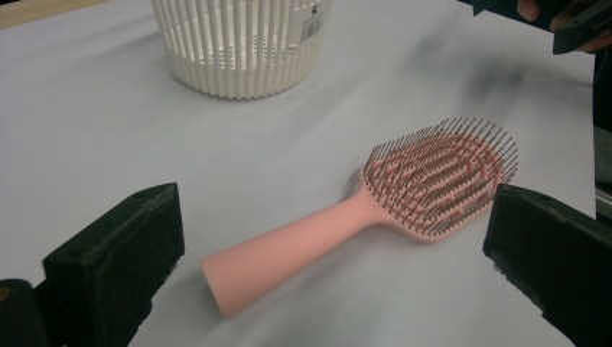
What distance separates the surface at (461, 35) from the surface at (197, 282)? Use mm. 441mm.
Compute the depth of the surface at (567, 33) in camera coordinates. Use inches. 8.9in.
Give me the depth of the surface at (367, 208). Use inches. 7.4in.
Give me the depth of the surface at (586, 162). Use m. 0.279m.
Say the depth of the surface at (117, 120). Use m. 0.232m.
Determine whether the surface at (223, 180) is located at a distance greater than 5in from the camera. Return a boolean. True
